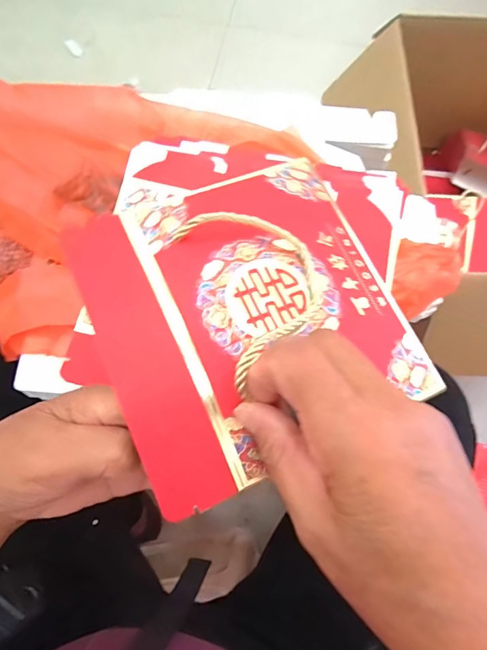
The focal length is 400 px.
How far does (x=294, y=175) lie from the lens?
0.876 ft

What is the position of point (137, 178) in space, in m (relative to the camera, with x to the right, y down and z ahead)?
(-0.089, -0.123, 0.334)

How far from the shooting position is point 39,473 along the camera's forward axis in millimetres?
194

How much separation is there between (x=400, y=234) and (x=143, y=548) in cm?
63.6

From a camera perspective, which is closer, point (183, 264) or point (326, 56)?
point (183, 264)

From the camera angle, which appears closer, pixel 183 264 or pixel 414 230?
pixel 183 264

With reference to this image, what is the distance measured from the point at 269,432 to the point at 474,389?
829mm

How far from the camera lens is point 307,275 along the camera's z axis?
0.777 ft

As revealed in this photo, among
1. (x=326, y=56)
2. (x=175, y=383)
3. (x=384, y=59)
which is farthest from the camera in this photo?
(x=326, y=56)

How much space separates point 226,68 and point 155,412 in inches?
46.53

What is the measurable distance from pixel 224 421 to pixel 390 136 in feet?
1.155

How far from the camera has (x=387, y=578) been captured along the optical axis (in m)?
0.133

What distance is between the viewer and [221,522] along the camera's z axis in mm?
732

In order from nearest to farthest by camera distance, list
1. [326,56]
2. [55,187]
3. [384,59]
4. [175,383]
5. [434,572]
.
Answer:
[434,572] → [175,383] → [55,187] → [384,59] → [326,56]

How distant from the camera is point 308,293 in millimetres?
234

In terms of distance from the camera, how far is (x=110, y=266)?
0.728 ft

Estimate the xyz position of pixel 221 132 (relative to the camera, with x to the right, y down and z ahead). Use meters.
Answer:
(-0.021, -0.186, 0.385)

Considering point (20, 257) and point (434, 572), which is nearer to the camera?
point (434, 572)

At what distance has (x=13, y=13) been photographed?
122.8 cm

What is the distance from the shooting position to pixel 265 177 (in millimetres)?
263

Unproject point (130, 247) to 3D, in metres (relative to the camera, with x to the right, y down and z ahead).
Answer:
(-0.065, -0.045, 0.229)

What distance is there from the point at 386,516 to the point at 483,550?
0.040m

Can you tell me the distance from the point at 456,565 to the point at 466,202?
754 mm
